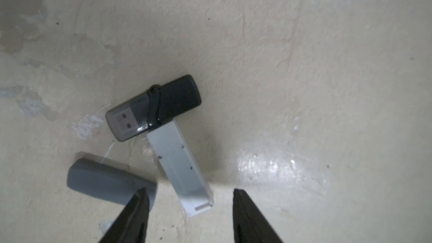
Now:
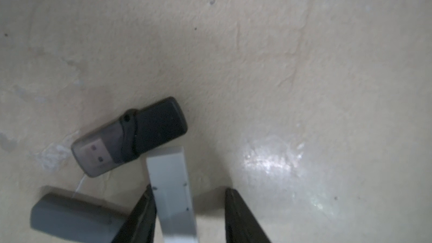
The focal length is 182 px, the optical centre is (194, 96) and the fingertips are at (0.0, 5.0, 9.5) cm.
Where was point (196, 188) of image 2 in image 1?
[206, 154]
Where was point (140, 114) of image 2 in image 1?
[163, 88]
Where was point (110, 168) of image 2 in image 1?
[136, 134]
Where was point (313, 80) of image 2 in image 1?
[305, 61]
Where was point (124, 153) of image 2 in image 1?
[149, 121]
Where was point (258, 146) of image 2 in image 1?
[260, 118]
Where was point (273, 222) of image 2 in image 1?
[275, 188]
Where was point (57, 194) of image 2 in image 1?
[89, 159]
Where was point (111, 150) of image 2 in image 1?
[138, 118]
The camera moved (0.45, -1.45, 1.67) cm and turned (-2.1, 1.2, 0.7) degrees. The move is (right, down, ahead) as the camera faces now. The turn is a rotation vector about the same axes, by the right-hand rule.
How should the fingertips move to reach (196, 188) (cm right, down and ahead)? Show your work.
In image 1: (206, 154)
Lens distortion: small
Corrected for the turn = (206, 154) rotated by (2.1, -1.2, -0.7) degrees = (203, 147)
Shift in y = 147 - 188 = -41 px
Pixels from centre = 147 - 96 = 51 px
Depth = (focal length · move down - pixels from centre · move ahead) / shift = (182 · (-1.45) - 51 · 1.67) / (-41) = (-263.9 - 85.17) / (-41) = -349.07 / (-41) = 8.5 cm
Right of the camera ≈ 0.1 cm
Down from the camera ≈ 4.0 cm
From the fingertips = (right, down, depth) - fingertips = (0.1, 4.0, 8.5) - (0.0, 5.0, 9.5) = (0.1, -1.0, -1.0) cm
Between the fingers? maybe
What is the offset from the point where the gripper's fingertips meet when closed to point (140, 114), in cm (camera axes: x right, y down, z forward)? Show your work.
In image 1: (163, 88)
Lens distortion: small
Corrected for the turn = (163, 88) rotated by (2.1, -1.2, -0.7) degrees = (159, 82)
Shift in y = 82 - 114 = -32 px
Pixels from centre = 82 - 96 = -14 px
Depth = (focal length · move down - pixels from centre · move ahead) / shift = (182 · (-1.45) - (-14) · 1.67) / (-32) = (-263.9 - (-23.38)) / (-32) = -240.52 / (-32) = 7.5 cm
Right of the camera = (x - centre x) · depth / focal length = (140 - 194) · 7.5 / 182 = -2.2 cm
Down from the camera = (y - centre y) · depth / focal length = (114 - 96) · 7.5 / 182 = 0.7 cm
From the fingertips = (right, down, depth) - fingertips = (-2.2, 0.7, 7.5) - (0.0, 5.0, 9.5) = (-2.2, -4.3, -2.0) cm
Between the fingers? no
